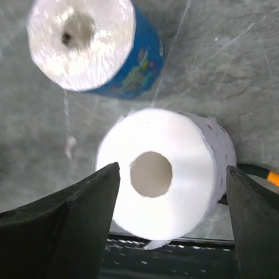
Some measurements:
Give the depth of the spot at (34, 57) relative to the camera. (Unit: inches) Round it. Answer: 10 inches.
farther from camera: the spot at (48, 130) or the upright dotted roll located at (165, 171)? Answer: The spot at (48, 130).
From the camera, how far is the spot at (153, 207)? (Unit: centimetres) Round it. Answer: 21 centimetres.
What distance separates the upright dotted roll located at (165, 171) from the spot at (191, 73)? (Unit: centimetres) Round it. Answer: 15 centimetres.
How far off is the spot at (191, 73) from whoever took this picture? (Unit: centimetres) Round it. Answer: 31 centimetres.
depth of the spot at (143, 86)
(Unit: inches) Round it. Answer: 12 inches.
